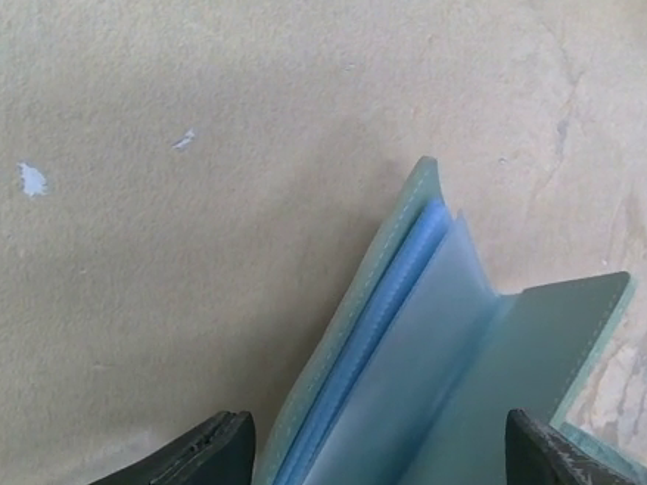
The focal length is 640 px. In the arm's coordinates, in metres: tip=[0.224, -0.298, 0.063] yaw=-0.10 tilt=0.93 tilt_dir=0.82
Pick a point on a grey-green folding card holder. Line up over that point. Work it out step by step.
Grey-green folding card holder: at (441, 353)
Going straight down, the gripper lands at: (302, 395)
Error right in the image: about 0.048 m
Error up in the image: about 0.007 m
Image right, in the arm's axes = (cos(yaw), sin(yaw)) = (cos(-0.10), sin(-0.10)) = (0.995, -0.100)
Image up, in the arm's axes = (-sin(yaw), cos(yaw)) = (0.100, 0.995)
Move = error right * image right + error up * image up = 0.048 * (0.995, -0.100) + 0.007 * (0.100, 0.995) = (0.048, 0.002) m
New position = tip + move = (0.224, -0.298) + (0.048, 0.002) = (0.272, -0.296) m
Length of the move = sqrt(0.048^2 + 0.002^2) = 0.048 m
Lined up before moving (within 0.02 m)? 0.048 >= 0.02, so no
